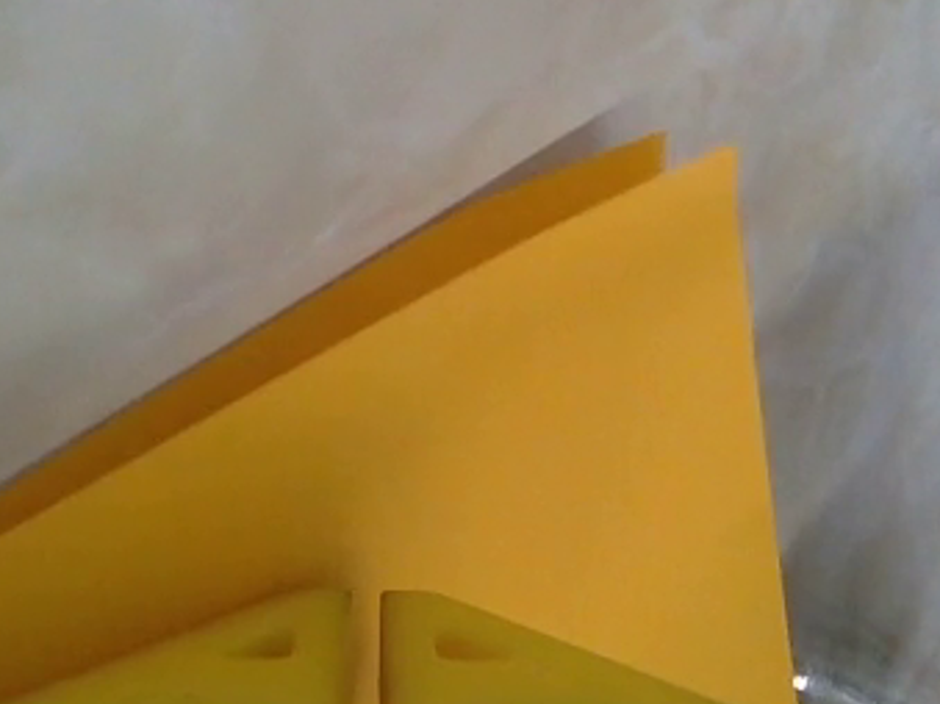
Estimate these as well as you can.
sideways offset the sheet at 517,403 vs gripper
Answer in a sentence.

Centering the tool tip on the sheet at 517,403 calls for a sideways translation of 15 mm to the right.

In the direction the gripper is pointing, how far off is the sheet at 517,403? Answer in a sentence.

Only counting the approach direction, the sheet at 517,403 is forward of the fingertip plane by 24 mm.

